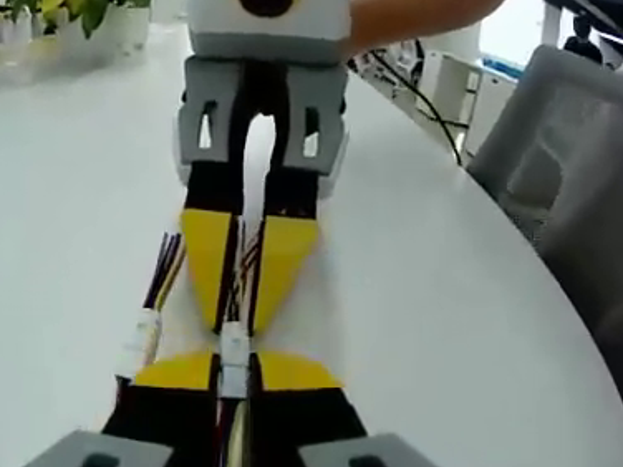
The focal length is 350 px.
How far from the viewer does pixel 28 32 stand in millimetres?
445

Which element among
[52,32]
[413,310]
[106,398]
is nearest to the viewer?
[106,398]

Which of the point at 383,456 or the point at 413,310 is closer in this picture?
the point at 383,456

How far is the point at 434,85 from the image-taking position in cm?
335.8

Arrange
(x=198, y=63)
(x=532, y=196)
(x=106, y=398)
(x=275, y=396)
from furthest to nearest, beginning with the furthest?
(x=532, y=196), (x=198, y=63), (x=106, y=398), (x=275, y=396)

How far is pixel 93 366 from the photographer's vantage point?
0.112m

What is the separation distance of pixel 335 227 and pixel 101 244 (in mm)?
141

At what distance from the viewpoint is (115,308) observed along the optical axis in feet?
0.453

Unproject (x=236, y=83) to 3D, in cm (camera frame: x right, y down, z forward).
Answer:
(-3.4, -7.1, 15.3)

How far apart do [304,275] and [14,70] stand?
68.2cm

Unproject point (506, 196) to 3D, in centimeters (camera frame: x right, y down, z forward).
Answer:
(20.2, -3.0, 31.7)

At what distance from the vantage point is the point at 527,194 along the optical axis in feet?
0.980

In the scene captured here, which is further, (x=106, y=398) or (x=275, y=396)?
(x=106, y=398)

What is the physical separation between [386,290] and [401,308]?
0.56 inches

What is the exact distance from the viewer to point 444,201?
0.281m

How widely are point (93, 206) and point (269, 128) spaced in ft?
0.674

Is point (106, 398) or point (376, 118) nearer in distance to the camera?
point (106, 398)

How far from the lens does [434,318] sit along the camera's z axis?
17.3cm

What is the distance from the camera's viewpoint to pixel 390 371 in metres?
0.143

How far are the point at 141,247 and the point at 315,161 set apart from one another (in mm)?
104

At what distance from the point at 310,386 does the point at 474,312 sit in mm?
132

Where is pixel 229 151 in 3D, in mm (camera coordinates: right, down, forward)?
(-35, -35, 145)

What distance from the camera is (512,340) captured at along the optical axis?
16.6cm
